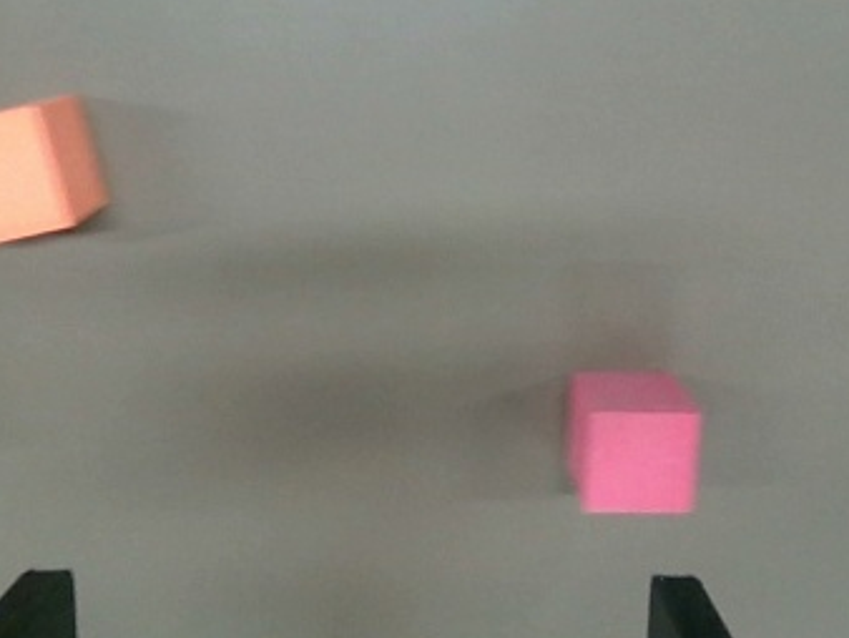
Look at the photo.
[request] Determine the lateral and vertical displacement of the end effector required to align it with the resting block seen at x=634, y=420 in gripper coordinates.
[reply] You'd move 11.8 cm to the right and 6.9 cm down.
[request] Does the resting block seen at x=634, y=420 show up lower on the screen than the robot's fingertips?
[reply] No.
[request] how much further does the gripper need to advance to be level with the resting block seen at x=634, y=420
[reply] Around 34.3 cm to go.
